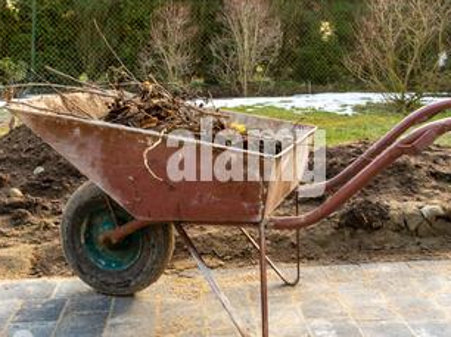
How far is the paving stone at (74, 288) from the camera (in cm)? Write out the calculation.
Endpoints: (54, 291), (95, 292)
Physical span ~ 21.1 cm
Span in pixels = sqrt((95 - 54)**2 + (292 - 291)**2) = 41 px
Focal length ~ 730 px
Distance = focal length * physical span / span in pixels = 730 * 21.1 / 41 = 375.7 cm
